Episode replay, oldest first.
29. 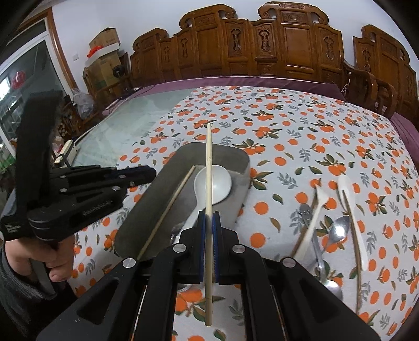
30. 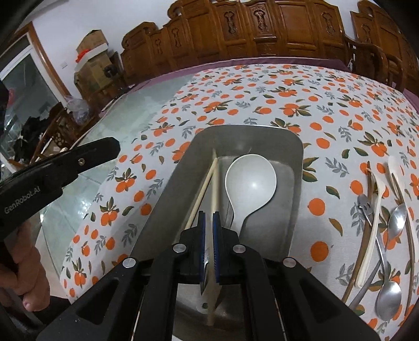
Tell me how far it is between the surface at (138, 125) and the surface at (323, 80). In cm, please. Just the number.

52.8

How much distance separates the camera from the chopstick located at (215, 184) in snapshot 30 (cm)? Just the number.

20.0

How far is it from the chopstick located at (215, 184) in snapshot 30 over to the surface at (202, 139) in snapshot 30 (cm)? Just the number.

5.6

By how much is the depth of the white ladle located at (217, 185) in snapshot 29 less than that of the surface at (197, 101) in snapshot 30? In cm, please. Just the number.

12.4

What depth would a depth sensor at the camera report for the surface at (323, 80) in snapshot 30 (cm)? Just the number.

28.7

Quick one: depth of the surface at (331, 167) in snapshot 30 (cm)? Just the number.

16.2

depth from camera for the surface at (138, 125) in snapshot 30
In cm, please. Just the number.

40.8

